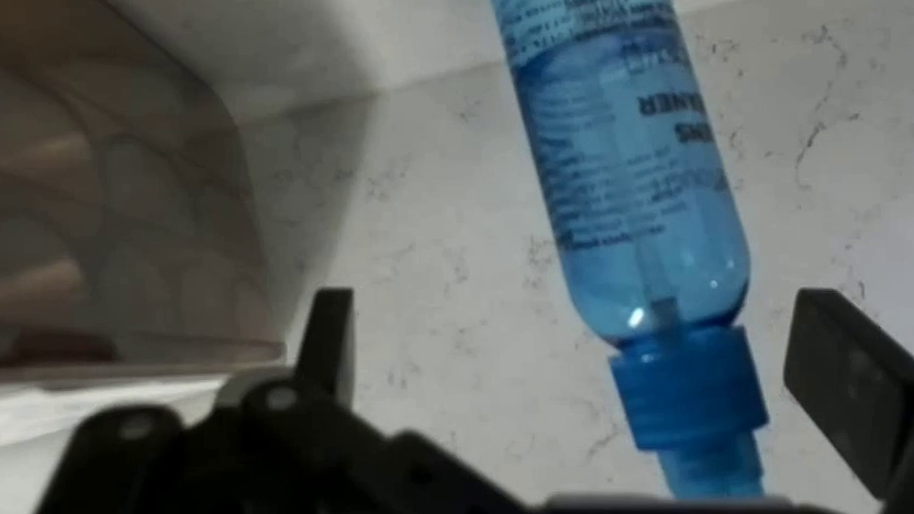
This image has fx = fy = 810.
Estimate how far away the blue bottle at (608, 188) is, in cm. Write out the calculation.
True span ~ 3.1 cm
Opposite edges: (546, 207), (720, 154)
Span in the image = sqrt((720 - 546)**2 + (207 - 154)**2) = 182 px
Depth = focal length * true span / span in the image = 810 * 3.1 / 182 = 13.8 cm
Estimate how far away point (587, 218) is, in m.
0.139
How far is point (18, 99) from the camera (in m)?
0.117
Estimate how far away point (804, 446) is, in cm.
21.3
